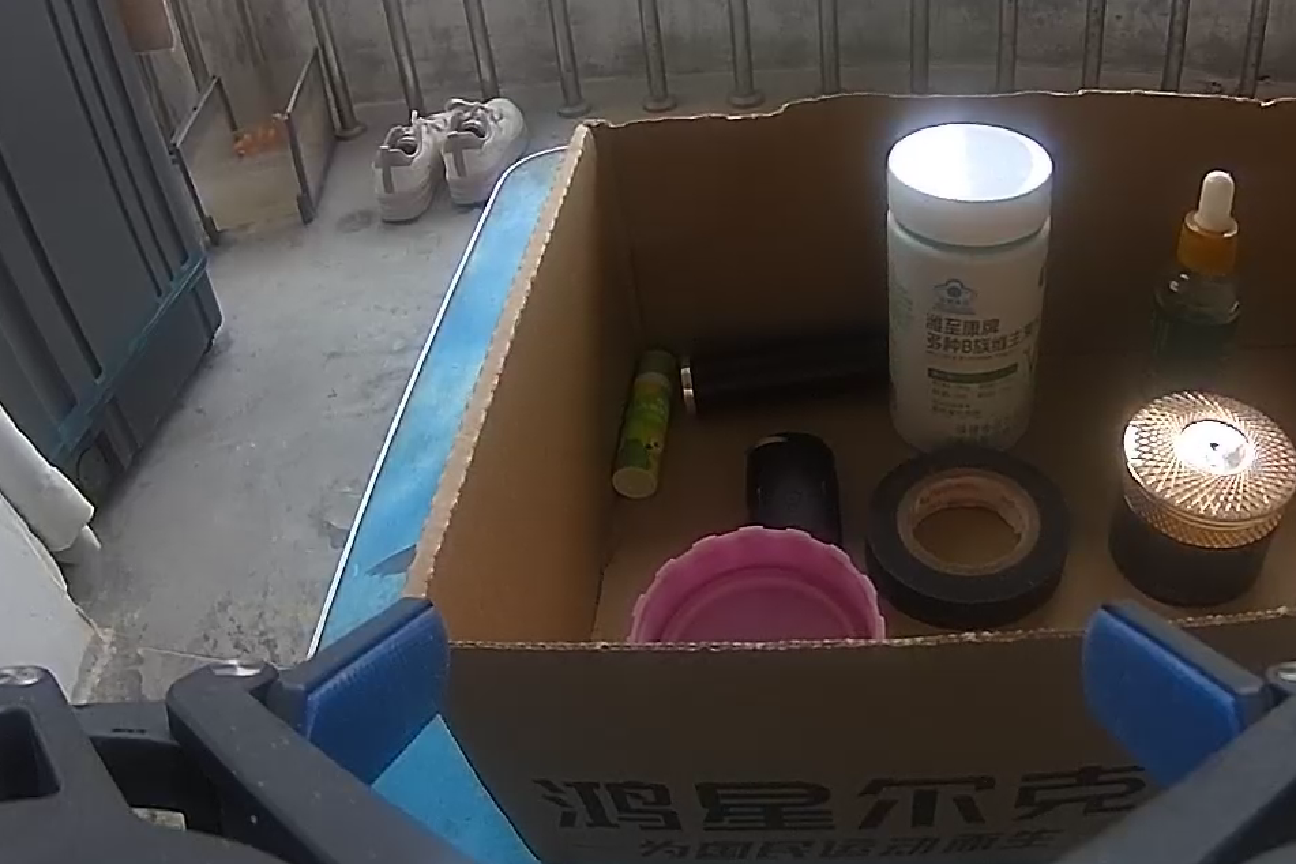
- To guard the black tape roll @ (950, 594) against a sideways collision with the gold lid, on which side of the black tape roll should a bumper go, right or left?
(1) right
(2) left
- 1
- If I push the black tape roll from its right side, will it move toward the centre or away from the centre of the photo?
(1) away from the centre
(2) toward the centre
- 2
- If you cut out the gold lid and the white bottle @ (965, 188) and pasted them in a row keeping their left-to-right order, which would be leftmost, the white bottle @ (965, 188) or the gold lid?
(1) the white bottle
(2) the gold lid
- 1
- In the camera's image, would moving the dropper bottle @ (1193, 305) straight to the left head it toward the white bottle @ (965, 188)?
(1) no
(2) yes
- 2
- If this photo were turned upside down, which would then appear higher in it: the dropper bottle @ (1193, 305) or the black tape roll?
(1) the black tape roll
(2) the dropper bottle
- 1
